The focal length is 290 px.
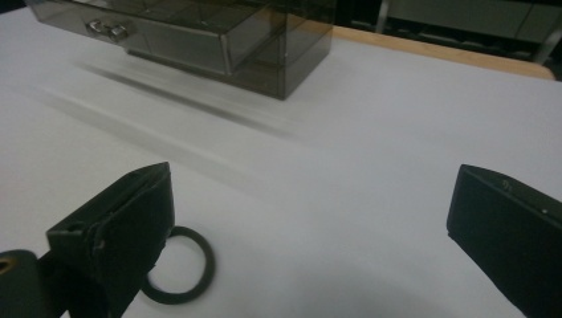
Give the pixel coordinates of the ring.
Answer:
(186, 269)

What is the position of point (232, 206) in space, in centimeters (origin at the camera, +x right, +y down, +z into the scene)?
(-3.4, 3.4, 20.8)

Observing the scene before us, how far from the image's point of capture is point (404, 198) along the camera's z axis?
214 millimetres

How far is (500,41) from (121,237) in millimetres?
1927

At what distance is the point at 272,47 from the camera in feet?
0.866

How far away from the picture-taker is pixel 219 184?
0.221 m

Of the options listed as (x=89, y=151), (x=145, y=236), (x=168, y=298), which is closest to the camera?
(x=145, y=236)

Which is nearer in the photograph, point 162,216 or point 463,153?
point 162,216

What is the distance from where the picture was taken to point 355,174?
0.756 feet

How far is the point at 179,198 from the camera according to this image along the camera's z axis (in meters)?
0.211

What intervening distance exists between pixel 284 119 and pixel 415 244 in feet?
0.509

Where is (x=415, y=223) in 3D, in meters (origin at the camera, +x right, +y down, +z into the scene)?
(0.094, 0.045, 0.199)

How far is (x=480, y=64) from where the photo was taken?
15.74 inches

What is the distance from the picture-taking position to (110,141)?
25.4cm

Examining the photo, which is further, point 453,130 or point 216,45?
point 453,130

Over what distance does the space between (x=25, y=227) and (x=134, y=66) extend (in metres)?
0.222

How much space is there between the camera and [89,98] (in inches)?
11.84

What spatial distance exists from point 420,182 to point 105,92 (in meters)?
0.324
